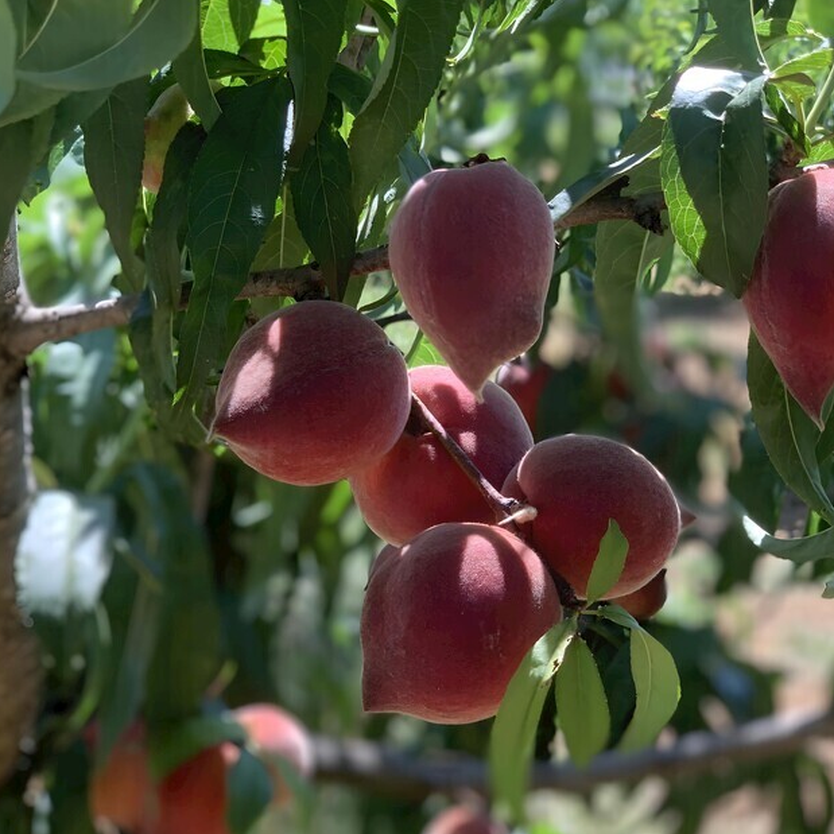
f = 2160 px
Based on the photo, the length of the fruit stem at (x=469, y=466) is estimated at 5.3 cm.
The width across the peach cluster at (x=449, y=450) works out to 15.7 cm.
